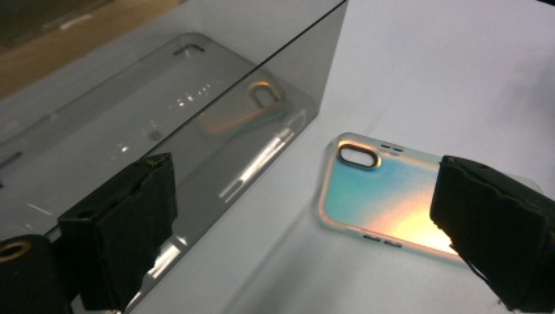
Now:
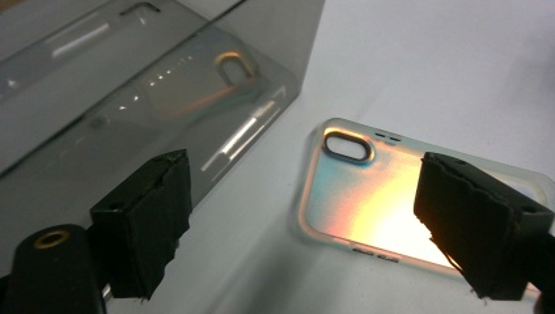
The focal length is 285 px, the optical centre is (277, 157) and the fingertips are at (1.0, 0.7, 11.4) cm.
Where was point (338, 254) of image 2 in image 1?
[352, 240]
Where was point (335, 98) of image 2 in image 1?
[347, 117]
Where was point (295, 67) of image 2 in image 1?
[314, 93]
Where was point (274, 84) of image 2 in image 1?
[297, 107]
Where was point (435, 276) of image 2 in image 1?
[433, 260]
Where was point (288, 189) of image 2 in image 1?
[310, 189]
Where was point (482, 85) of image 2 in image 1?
[475, 106]
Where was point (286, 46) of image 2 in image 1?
[306, 77]
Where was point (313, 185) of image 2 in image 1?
[330, 186]
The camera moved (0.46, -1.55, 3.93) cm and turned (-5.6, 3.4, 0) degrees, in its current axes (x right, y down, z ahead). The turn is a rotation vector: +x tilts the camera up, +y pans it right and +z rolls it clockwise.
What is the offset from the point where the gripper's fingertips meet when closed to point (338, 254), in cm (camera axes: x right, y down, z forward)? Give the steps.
In image 1: (352, 240)
Lens distortion: small
Corrected for the turn = (352, 240) rotated by (5.6, -3.4, 0) degrees = (333, 210)
Shift in y = 210 − 254 = -44 px
Pixels from centre = 210 − 157 = 53 px
Depth = (focal length × move down − pixels from centre × move ahead) / shift = (285 × (-1.55) − 53 × 3.93) / (-44) = (-441.75 − 208.29) / (-44) = -650.04 / (-44) = 14.8 cm
Right of the camera = (x − centre x) × depth / focal length = (338 − 277) × 14.8 / 285 = 3.2 cm
Down from the camera = (y − centre y) × depth / focal length = (254 − 157) × 14.8 / 285 = 5.0 cm
Offset = (right, down, depth) − fingertips = (3.2, 5.0, 14.8) − (1.0, 0.7, 11.4) = (2.2, 4.3, 3.4) cm
Between the fingers? no
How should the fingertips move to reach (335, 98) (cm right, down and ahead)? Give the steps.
In image 1: (347, 117)
Lens distortion: small
Corrected for the turn = (347, 117) rotated by (5.6, -3.4, 0) degrees = (330, 89)
Shift in y = 89 − 98 = -9 px, too small to triangulate
Estimated depth ≈ 19.5 cm
Right of the camera = (x − centre x) × depth / focal length = (335 − 277) × 19.5 / 285 = 4.0 cm
Down from the camera = (y − centre y) × depth / focal length = (98 − 157) × 19.5 / 285 = -4.0 cm
Offset = (right, down, depth) − fingertips = (4.0, -4.0, 19.5) − (1.0, 0.7, 11.4) = (3.0, -4.7, 8.1) cm
Between the fingers? no
